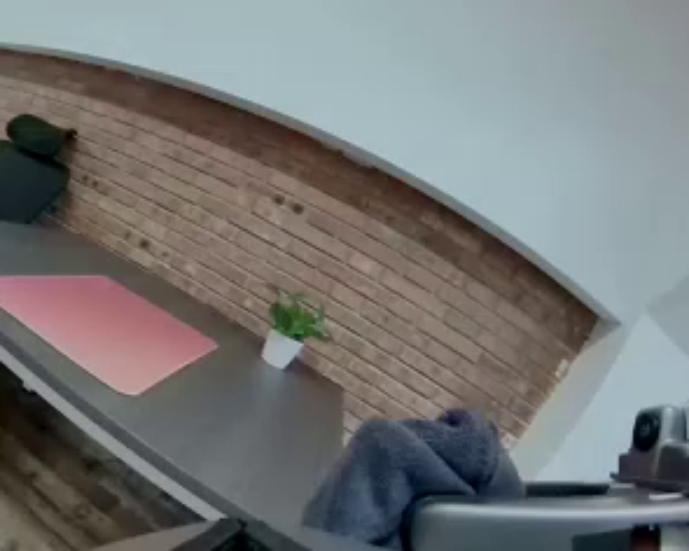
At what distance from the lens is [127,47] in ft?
3.583

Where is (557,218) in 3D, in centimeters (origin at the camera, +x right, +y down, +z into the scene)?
(63.4, -18.5, 105.2)

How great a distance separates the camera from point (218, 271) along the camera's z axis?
3.857 ft

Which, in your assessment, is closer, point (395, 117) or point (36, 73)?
point (395, 117)

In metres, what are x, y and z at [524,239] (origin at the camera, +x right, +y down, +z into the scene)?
(0.527, -0.117, 1.054)

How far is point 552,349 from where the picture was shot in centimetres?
117.9

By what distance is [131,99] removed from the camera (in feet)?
3.989

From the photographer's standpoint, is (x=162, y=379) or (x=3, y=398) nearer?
(x=162, y=379)

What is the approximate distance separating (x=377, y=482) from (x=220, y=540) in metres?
0.063

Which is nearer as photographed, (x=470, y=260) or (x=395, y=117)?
(x=395, y=117)

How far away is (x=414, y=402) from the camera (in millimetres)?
1161

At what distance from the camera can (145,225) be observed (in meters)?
1.184

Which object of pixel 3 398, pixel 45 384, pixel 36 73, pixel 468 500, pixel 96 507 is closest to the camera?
pixel 468 500

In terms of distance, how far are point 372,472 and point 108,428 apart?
0.411m

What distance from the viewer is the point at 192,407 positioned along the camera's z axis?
0.501m

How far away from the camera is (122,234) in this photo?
118.1 cm

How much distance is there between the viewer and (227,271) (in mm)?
1177

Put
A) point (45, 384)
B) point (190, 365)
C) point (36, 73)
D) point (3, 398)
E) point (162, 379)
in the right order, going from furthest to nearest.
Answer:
point (36, 73), point (3, 398), point (190, 365), point (162, 379), point (45, 384)

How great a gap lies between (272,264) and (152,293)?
0.406 metres

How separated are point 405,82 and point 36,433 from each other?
70.41 inches

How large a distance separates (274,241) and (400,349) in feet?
1.808

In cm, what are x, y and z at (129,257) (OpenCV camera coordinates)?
(-79.6, -9.6, 117.5)

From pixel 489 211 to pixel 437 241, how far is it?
7.72 inches
